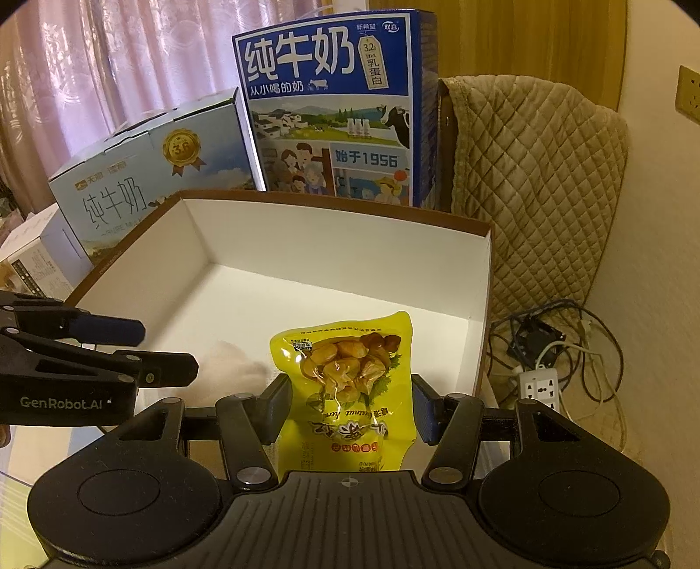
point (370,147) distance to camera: 13 inches
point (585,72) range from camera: 14 inches
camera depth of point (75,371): 3 inches
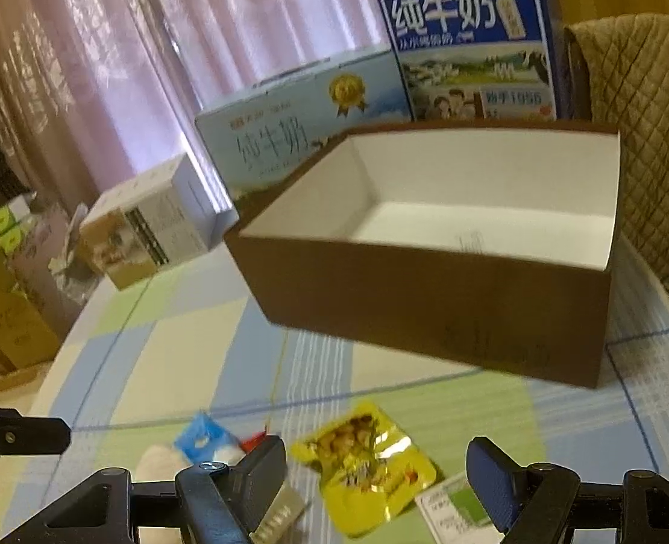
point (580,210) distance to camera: 18 inches
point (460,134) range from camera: 19 inches
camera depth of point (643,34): 20 inches
